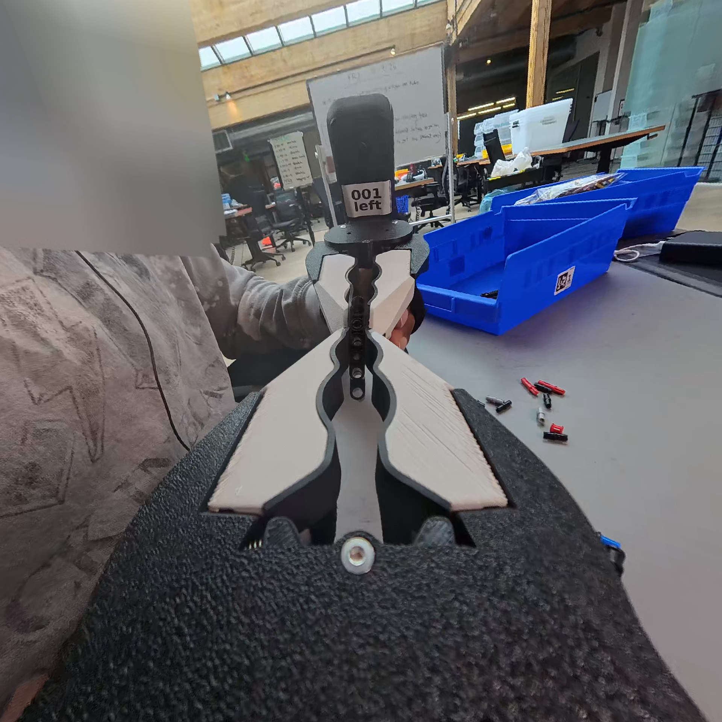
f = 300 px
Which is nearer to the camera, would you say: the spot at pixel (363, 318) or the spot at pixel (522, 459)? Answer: spot at pixel (522, 459)
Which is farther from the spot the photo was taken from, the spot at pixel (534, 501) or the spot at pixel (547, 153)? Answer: spot at pixel (547, 153)
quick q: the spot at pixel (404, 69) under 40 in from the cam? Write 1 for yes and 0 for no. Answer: 0
